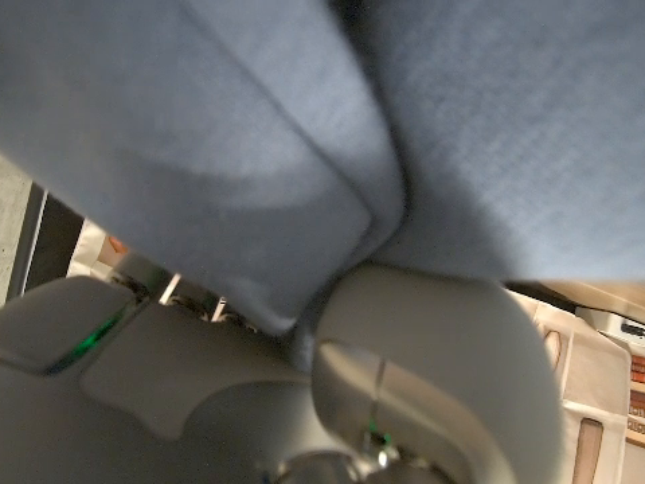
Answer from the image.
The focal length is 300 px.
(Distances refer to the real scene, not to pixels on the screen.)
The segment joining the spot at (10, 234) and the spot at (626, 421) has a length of 146.4 cm.
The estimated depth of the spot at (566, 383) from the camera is 74.4 cm.
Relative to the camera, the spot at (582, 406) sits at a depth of 76.1 cm.
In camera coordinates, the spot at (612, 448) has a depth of 79.1 cm.
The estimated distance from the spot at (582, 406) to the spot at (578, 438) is 6.6 cm.
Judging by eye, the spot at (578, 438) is 75.1 cm from the camera.
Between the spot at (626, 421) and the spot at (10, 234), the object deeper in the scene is the spot at (626, 421).
